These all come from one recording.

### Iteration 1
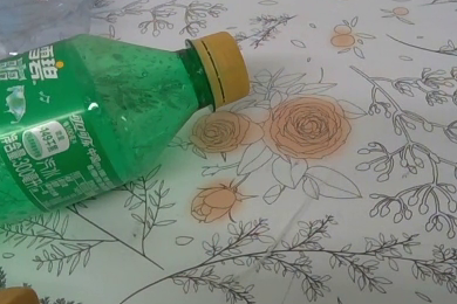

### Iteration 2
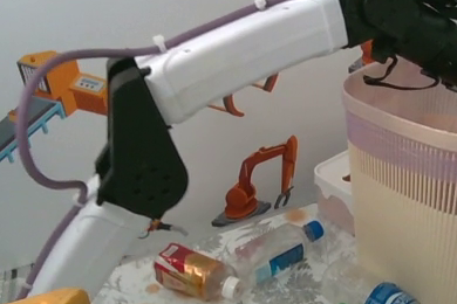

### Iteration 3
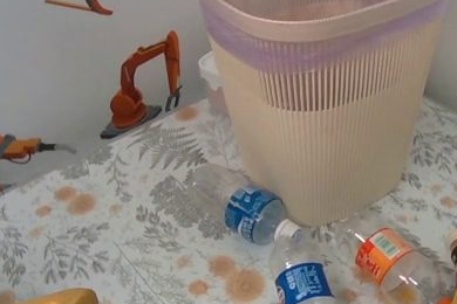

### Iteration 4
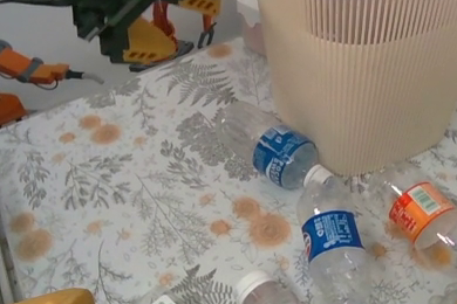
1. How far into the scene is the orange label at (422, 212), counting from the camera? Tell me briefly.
About 17.8 in from the camera.
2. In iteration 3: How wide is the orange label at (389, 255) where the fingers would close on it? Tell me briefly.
Somewhere near 2.1 in.
